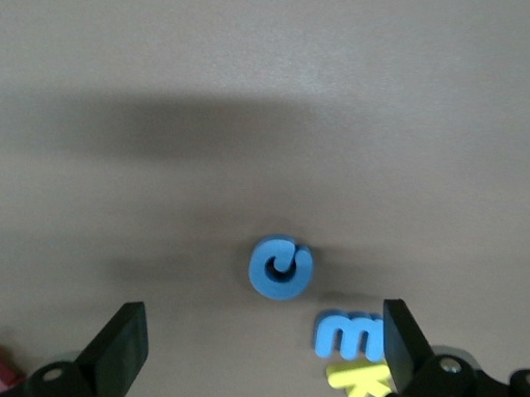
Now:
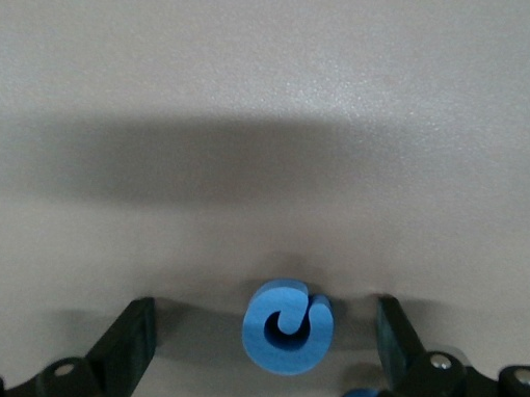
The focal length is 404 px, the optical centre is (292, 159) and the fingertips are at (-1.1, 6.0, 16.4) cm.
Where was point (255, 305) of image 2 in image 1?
[257, 252]
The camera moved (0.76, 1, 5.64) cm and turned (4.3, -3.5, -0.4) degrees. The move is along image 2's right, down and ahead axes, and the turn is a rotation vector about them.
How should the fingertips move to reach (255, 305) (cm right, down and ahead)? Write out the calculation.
Same point in image 1: (257, 252)
Lens distortion: small
Corrected for the turn = (257, 252) rotated by (-4.3, 3.5, 0.4) degrees = (281, 284)
Shift in x = 281 - 255 = 26 px
Pixels from centre = 281 - 292 = -11 px
Depth = (focal length * move right - pixels from centre * move ahead) / shift = (404 * 0.76 - (-11) * 5.64) / 26 = (307.04 - (-62.04)) / 26 = 369.08 / 26 = 14.2 cm
Right of the camera = (x - centre x) * depth / focal length = (255 - 292) * 14.2 / 404 = -1.3 cm
Down from the camera = (y - centre y) * depth / focal length = (305 - 159) * 14.2 / 404 = 5.1 cm
Offset = (right, down, depth) - fingertips = (-1.3, 5.1, 14.2) - (-1.1, 6.0, 16.4) = (-0.2, -0.9, -2.2) cm
Would the fingertips close on that exact spot? maybe
